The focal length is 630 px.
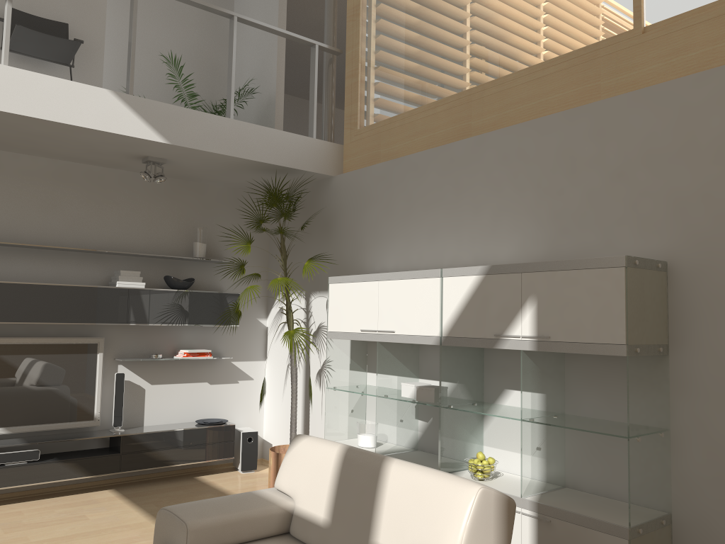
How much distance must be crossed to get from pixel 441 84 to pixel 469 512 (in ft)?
11.1

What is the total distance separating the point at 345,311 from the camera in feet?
15.3

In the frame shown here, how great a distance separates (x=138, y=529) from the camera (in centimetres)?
421

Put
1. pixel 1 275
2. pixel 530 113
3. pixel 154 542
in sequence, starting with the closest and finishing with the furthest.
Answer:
pixel 154 542 → pixel 530 113 → pixel 1 275

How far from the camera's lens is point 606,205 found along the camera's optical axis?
350 cm

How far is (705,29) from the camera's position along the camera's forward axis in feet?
10.6

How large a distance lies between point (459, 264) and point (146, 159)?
2649mm

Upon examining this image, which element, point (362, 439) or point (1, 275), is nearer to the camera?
point (362, 439)

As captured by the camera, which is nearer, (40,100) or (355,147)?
(40,100)

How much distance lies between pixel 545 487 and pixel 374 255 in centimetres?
226

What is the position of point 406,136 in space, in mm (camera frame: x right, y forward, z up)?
(353, 5005, 1081)

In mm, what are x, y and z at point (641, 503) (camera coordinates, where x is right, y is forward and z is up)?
(1308, 2941, -1083)

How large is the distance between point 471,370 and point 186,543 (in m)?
2.07

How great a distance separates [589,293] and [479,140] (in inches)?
61.6

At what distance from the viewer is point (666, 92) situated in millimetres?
3276

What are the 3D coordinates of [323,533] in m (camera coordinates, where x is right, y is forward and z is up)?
(-0.16, 2.68, -1.11)

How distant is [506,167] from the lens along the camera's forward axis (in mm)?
4070

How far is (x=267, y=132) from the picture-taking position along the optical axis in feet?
17.0

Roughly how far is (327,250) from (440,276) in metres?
1.87

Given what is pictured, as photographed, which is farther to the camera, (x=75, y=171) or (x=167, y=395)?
(x=167, y=395)

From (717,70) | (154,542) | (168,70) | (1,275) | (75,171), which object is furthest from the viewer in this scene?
(168,70)

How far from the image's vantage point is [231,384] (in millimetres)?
6064

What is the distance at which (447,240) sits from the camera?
4446 mm
